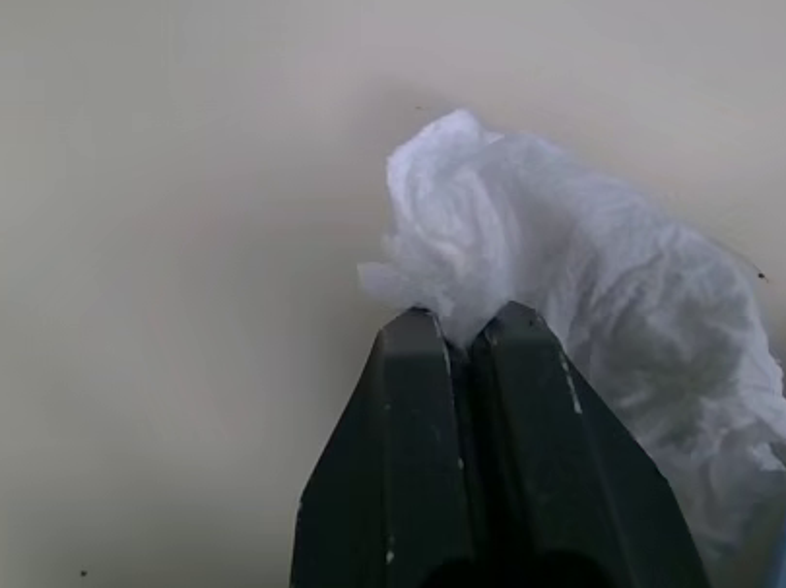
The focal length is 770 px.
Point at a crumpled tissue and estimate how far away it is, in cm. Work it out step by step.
Location: (594, 286)
Edges: (394, 150), (777, 451)
Apparent span = √((777 − 394)² + (451 − 150)²) = 487 px
Actual span ≈ 5.8 cm
Distance from the camera = focal length × actual span / apparent span = 770 × 5.8 / 487 = 9.2 cm
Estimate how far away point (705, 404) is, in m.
0.09
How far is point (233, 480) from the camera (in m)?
0.10
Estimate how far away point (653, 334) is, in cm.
9.3
